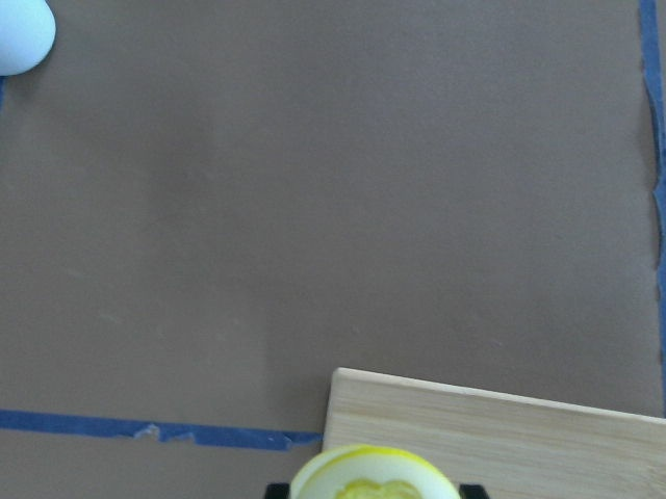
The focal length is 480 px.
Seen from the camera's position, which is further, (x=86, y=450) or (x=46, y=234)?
(x=46, y=234)

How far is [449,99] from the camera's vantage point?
11.14 inches

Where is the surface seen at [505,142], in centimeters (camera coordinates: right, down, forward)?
(9.8, -6.0, 27.6)

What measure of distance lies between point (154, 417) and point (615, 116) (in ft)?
1.009

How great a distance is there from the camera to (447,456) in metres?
0.230

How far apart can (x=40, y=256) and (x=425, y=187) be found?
0.228 m

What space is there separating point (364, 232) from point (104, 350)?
16.0 centimetres

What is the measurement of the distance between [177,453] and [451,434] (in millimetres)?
143

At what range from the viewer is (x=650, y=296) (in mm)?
255

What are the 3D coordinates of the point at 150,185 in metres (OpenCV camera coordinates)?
(-0.109, -0.037, 0.285)

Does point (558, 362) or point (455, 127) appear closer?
point (558, 362)

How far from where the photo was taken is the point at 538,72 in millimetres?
282

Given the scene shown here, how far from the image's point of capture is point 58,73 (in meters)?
0.303

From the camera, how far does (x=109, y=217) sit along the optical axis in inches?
11.14

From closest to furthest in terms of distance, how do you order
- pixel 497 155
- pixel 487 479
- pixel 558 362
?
1. pixel 487 479
2. pixel 558 362
3. pixel 497 155

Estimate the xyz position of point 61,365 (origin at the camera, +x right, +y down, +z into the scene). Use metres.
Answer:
(-0.153, 0.066, 0.269)

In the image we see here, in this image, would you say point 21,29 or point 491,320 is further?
point 21,29

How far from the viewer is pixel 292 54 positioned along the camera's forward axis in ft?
0.967

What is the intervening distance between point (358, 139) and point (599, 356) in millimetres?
176

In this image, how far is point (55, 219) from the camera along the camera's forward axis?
0.935ft

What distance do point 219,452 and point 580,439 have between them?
18.1cm

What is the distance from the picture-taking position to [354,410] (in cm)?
23.5

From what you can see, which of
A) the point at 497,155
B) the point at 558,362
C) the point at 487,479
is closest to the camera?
the point at 487,479
